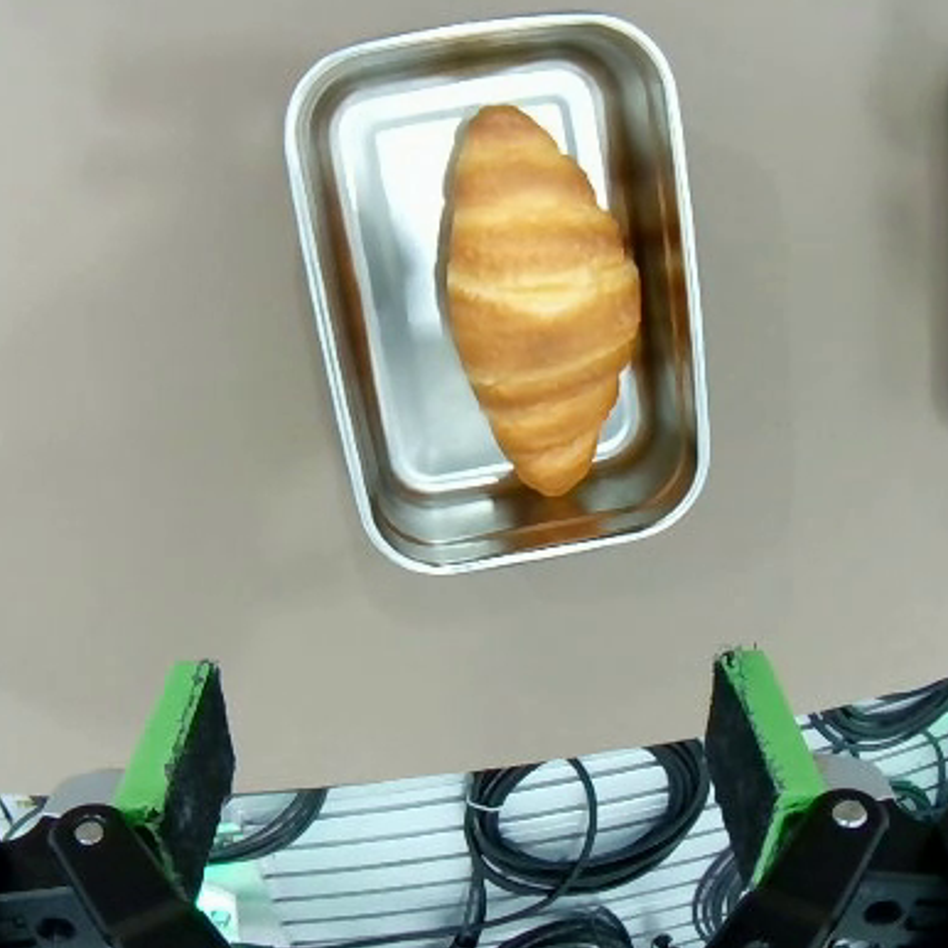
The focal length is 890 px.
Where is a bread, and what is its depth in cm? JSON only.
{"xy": [541, 273], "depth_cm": 29.2}
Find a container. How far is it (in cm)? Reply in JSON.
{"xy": [376, 111], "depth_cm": 31.5}
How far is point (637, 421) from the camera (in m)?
0.360
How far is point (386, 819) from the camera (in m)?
0.597
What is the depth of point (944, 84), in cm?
32.3
